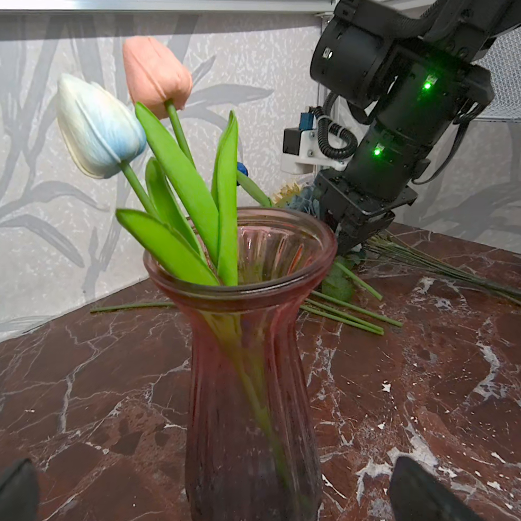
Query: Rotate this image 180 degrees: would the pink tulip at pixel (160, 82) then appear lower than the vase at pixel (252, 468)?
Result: Yes.
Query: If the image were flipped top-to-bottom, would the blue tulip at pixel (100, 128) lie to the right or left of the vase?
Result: Left.
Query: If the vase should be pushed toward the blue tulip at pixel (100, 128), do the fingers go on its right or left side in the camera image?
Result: Right.
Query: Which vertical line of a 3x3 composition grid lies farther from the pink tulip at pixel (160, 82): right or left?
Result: Right.
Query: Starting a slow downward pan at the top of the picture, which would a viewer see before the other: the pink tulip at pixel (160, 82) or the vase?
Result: The pink tulip.
